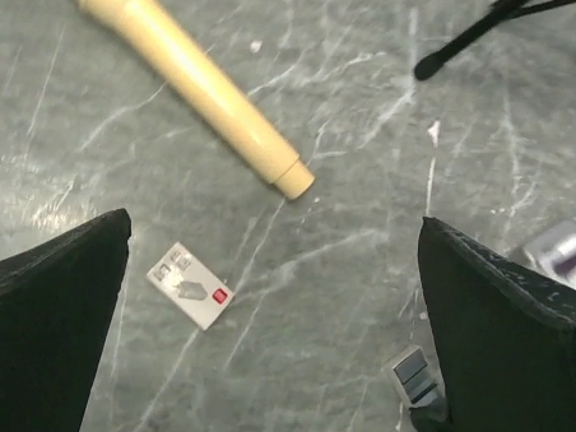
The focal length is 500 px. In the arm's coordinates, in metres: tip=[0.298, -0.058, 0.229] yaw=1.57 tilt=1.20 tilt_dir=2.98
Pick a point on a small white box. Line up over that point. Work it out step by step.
Small white box: at (180, 274)
Going straight down, the gripper lands at: (171, 273)
Offset right in the picture ~ 0.006 m
Offset up in the picture ~ -0.001 m
Picture right, in the arm's axes = (cos(yaw), sin(yaw)) = (cos(1.57), sin(1.57)) = (0.001, 1.000)
Picture up, in the arm's axes = (-sin(yaw), cos(yaw)) = (-1.000, 0.001)
Move = offset right * picture right + offset up * picture up = 0.006 * (0.001, 1.000) + (-0.001) * (-1.000, 0.001) = (0.001, 0.006) m
Goal = tip + move = (0.298, -0.058) + (0.001, 0.006) = (0.299, -0.052) m
Distance to move = sqrt(0.001**2 + 0.006**2) = 0.006 m
Lined up before moving (within 0.02 m)? 0.006 < 0.02, so yes
